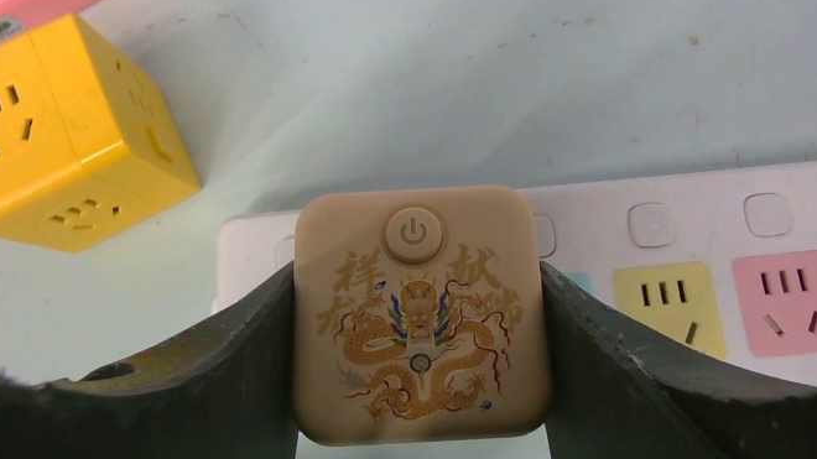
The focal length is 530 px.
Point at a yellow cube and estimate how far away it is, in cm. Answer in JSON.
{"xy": [52, 131], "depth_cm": 17.3}
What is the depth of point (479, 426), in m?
0.109
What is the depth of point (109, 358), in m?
0.214
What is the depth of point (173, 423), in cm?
6.6
